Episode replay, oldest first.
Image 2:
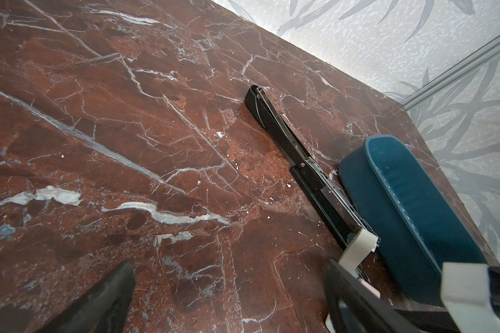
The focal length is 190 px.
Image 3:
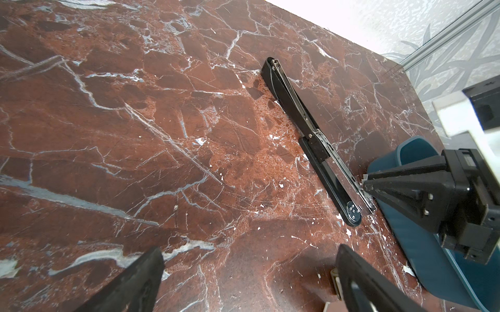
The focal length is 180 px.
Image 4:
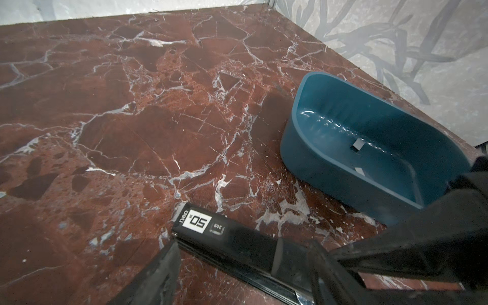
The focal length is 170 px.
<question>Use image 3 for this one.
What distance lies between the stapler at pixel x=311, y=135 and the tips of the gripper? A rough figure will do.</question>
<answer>22 cm</answer>
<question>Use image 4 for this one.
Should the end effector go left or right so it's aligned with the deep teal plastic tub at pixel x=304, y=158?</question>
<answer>right</answer>
